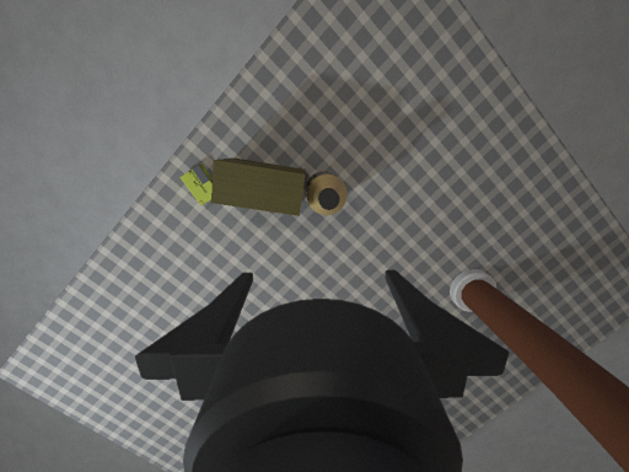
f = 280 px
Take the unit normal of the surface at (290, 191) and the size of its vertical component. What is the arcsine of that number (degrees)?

90°

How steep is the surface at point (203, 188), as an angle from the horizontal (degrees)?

0°

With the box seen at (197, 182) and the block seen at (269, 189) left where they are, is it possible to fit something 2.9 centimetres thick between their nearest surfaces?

No

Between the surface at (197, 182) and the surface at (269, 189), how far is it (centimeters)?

17.1 centimetres

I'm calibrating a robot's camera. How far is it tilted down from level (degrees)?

73°

